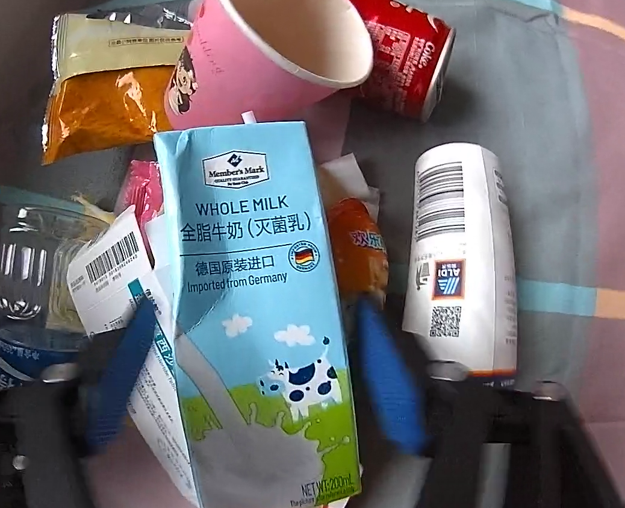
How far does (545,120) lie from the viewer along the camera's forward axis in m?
0.179

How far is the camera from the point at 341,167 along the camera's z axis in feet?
0.576

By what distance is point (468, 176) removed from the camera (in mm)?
140

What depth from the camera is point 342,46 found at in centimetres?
13.9

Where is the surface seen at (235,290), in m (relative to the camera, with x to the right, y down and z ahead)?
(-0.021, 0.010, 0.099)

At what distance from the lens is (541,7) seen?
0.624ft

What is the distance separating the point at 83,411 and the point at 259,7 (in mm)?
151

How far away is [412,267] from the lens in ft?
0.486

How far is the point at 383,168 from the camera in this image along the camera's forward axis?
0.621 ft

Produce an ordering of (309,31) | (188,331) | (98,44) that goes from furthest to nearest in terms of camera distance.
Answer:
(98,44) > (309,31) > (188,331)

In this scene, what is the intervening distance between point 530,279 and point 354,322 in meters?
0.111

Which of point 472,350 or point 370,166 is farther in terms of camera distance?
point 370,166

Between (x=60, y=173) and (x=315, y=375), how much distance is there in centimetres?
23.5

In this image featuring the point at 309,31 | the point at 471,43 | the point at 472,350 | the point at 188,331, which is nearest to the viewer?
the point at 188,331

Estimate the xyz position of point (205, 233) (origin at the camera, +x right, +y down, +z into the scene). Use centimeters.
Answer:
(-2.9, -0.5, 9.7)

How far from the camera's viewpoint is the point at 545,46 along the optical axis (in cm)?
18.6

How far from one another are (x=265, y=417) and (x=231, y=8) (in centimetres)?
12.1

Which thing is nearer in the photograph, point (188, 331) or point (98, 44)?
point (188, 331)

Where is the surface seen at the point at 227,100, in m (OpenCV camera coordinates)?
(-0.031, -0.058, 0.129)

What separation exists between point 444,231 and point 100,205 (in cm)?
20.1

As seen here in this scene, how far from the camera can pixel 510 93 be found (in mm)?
185

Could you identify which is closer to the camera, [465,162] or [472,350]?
[472,350]

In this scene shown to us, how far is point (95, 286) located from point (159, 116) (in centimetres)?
9.6
